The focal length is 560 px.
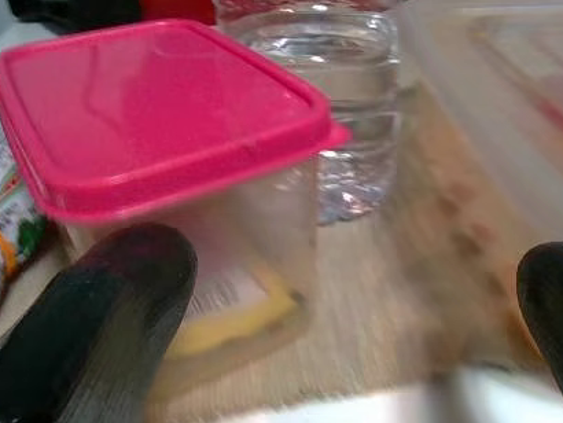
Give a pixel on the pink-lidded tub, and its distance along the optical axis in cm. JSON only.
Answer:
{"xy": [165, 124], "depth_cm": 12.2}

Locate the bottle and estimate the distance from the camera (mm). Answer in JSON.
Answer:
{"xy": [317, 54], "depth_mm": 177}

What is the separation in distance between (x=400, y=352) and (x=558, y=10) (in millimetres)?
168

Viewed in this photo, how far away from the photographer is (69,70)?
0.150 meters

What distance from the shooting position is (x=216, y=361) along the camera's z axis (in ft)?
0.519

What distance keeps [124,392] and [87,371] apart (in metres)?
0.012

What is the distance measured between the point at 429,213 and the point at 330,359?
0.235 ft

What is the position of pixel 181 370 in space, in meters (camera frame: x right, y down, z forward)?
(-0.027, 0.044, 0.156)

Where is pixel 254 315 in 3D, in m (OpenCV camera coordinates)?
(-0.007, 0.029, 0.156)

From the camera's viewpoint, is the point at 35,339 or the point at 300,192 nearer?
the point at 35,339

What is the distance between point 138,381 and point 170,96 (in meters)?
0.075

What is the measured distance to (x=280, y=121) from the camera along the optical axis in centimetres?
12.0

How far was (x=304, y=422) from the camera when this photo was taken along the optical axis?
0.475 feet

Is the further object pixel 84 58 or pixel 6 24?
pixel 6 24

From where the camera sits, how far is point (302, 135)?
0.395 ft

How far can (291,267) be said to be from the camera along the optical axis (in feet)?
0.496

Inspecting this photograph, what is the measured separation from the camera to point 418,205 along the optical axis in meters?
0.206

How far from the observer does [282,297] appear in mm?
156

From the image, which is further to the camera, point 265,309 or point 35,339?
point 265,309
